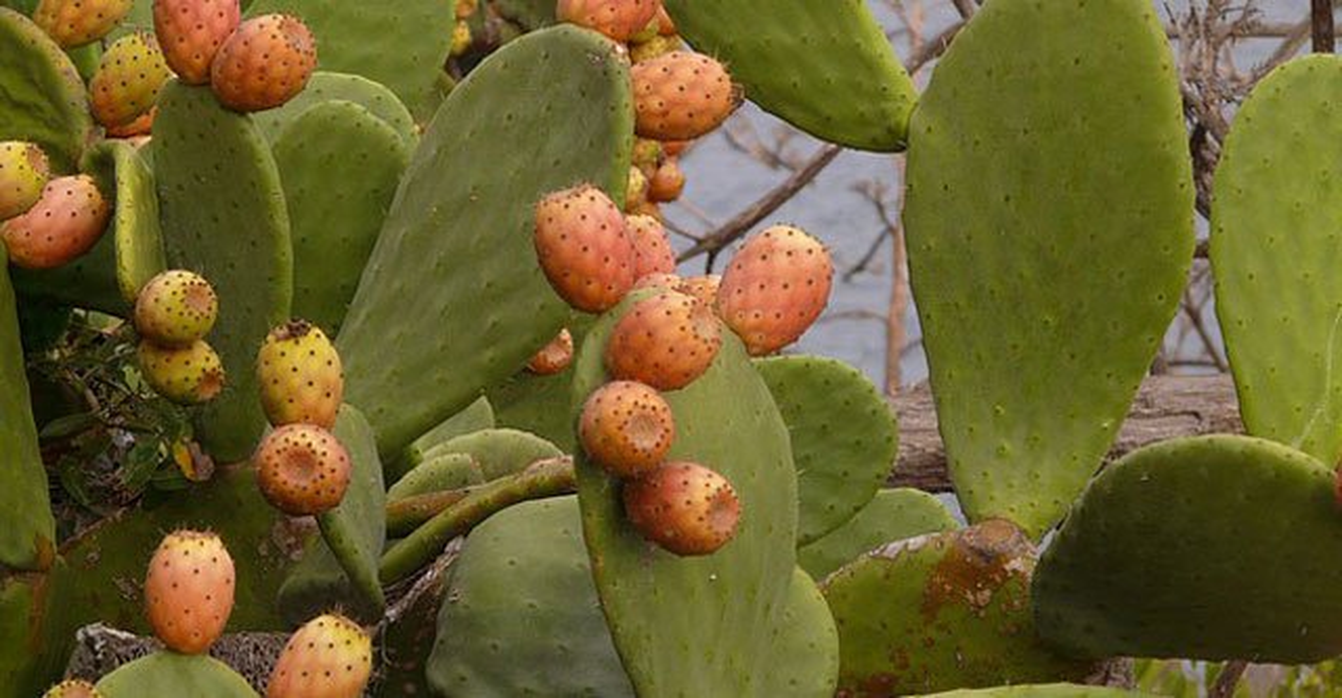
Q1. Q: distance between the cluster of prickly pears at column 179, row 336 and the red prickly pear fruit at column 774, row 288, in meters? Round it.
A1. 0.43 meters

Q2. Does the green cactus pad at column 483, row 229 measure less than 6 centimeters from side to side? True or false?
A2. False

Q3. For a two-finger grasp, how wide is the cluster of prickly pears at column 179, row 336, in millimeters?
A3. 47 millimeters

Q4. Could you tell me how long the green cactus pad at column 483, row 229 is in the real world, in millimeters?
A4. 309 millimeters

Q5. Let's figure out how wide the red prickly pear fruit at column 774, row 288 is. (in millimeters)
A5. 61 millimeters

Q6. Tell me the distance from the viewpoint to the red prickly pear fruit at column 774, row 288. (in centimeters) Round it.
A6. 238 centimeters

